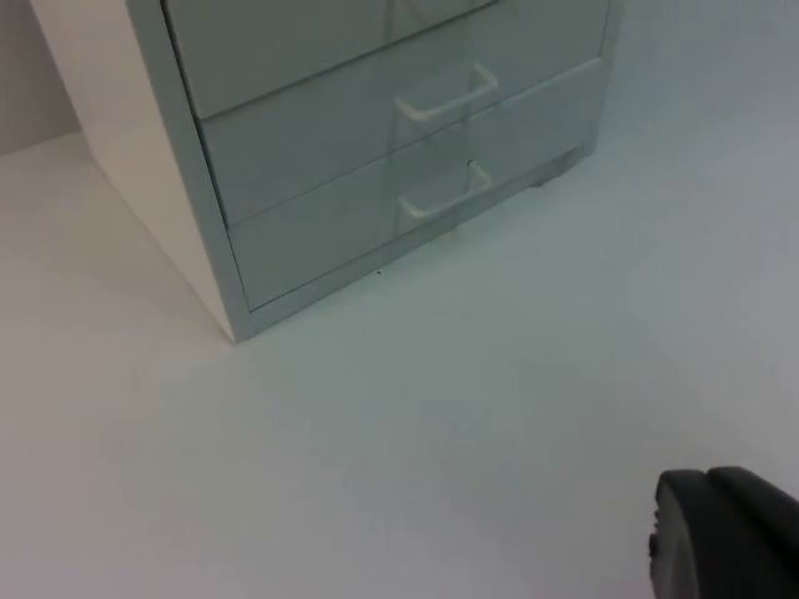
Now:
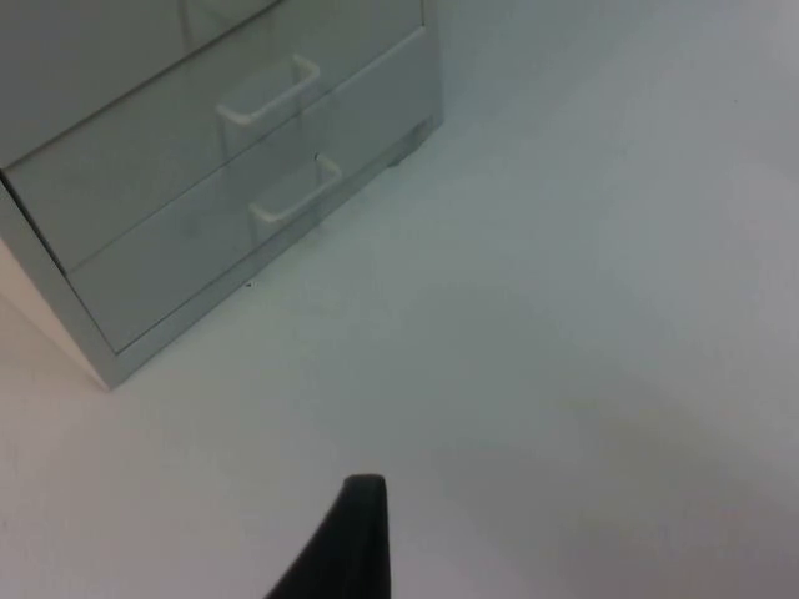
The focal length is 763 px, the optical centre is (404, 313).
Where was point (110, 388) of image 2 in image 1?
[236, 342]
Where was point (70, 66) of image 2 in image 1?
[282, 37]
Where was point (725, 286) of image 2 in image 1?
out of view
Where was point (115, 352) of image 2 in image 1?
[250, 309]
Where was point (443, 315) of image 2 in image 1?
[564, 340]
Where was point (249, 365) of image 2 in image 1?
[367, 347]
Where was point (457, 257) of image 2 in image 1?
[586, 287]
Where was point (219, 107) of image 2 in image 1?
[397, 100]
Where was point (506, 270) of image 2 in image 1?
[634, 309]
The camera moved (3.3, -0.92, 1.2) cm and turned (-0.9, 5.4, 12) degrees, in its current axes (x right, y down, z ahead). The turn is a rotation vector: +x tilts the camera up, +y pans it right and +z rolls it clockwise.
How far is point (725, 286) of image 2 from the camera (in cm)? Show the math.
In image 1: out of view, so can't triangulate
Depth ≈ 50.4 cm
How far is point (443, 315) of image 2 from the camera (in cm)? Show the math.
In image 1: (564, 340)
Lens distortion: small
With the camera's turn undone = (564, 340) rotated by (0.9, -5.4, -12) degrees = (491, 302)
Disparity in x = 491 − 443 = 48 px
Pixels from centre = 491 − 404 = 87 px
Depth = (focal length × move right − pixels from centre × move ahead) ÷ disparity = (763 × 3.3 − 87 × 1.2) ÷ 48 = (2517.9 − 104.4) ÷ 48 = 2413.5 ÷ 48 = 50.3 cm
